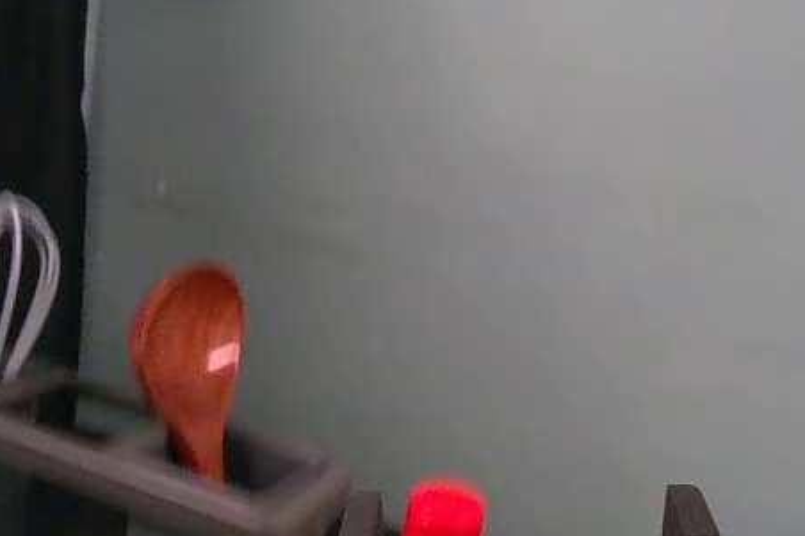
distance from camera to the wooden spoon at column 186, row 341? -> Close to 301 mm.
